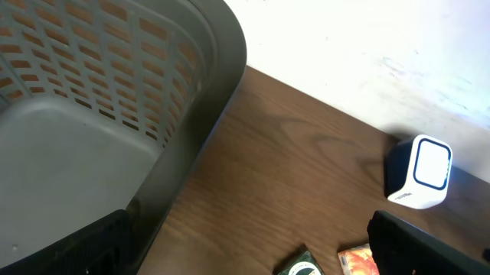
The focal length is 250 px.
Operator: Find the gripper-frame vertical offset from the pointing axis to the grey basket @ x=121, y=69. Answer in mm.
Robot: Up: 23 millimetres
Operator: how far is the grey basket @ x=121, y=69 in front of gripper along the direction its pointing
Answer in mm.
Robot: Roughly 193 millimetres
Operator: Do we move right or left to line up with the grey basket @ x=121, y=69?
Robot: Left
